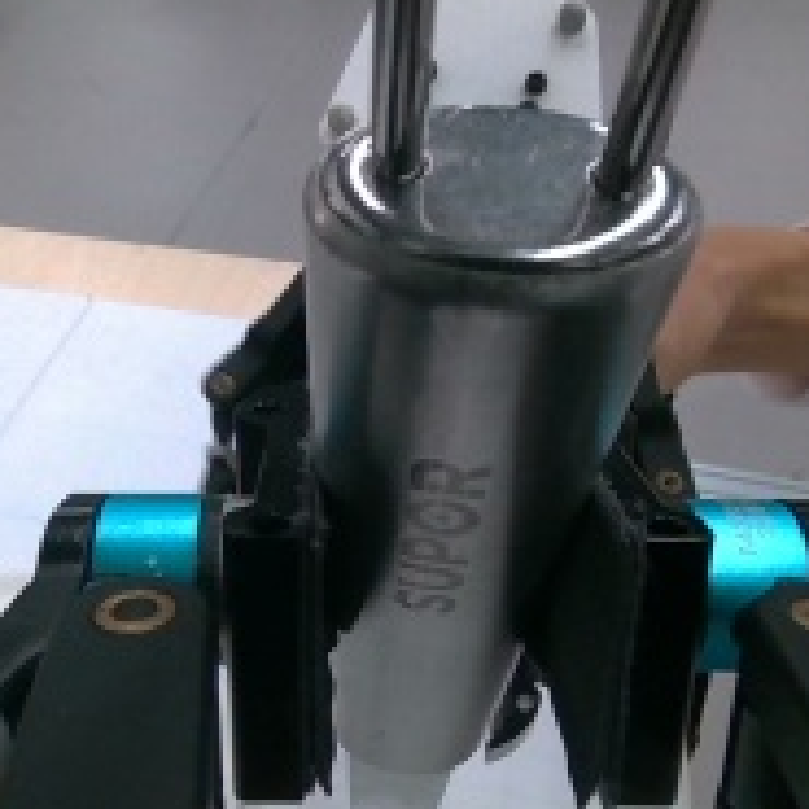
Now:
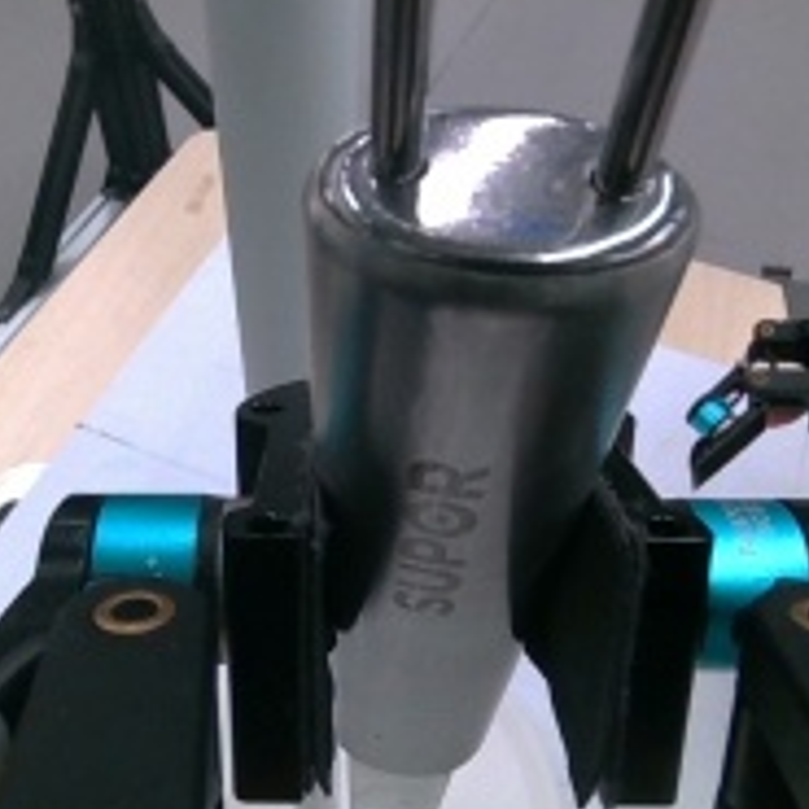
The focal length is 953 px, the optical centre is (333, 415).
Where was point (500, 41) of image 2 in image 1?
[233, 194]
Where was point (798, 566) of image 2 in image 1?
on the gripper
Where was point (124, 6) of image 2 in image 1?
out of view
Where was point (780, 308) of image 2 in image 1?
hidden
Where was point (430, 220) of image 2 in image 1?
moved
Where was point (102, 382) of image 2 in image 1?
out of view
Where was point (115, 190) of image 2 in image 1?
out of view
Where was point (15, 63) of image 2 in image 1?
out of view
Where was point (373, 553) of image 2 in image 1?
on the gripper
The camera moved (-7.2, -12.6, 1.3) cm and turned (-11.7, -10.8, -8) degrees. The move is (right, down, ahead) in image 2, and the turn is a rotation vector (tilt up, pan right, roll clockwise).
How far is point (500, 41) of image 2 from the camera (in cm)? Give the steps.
In image 1: (233, 194)
Lens distortion: small
With the camera's turn undone = (233, 194) rotated by (11.7, 10.8, 8) degrees = (461, -25)
Disparity in y = -25 − 41 = -66 px
Pixels from centre = -25 − 415 = -440 px
Depth = (focal length × move down − pixels from centre × move ahead) / disparity = (953 × (-12.6) − (-440) × 1.3) / (-66) = (-12007.8 − (-572)) / (-66) = -11435.8 / (-66) = 173.3 cm
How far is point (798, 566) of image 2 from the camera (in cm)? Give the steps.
In image 1: it moves with the camera, so can't triangulate
Depth ≈ 8.1 cm
